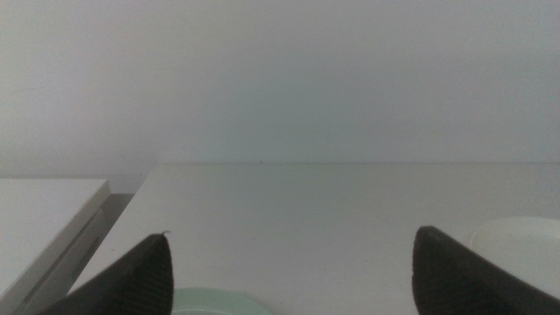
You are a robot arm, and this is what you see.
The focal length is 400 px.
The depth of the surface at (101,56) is 58.8 centimeters.
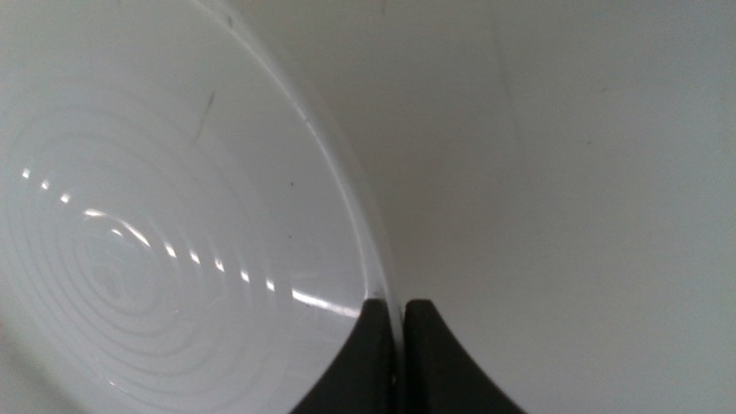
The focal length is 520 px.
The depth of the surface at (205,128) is 12.4 centimeters.
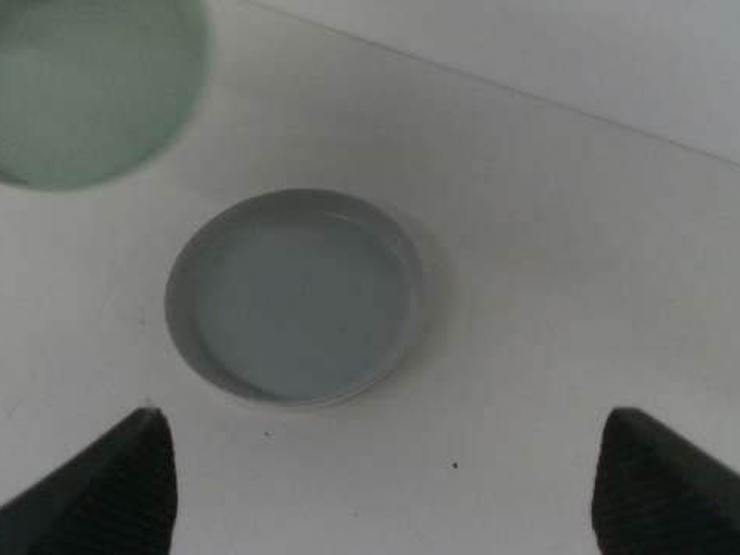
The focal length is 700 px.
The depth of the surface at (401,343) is 47.6 centimeters.
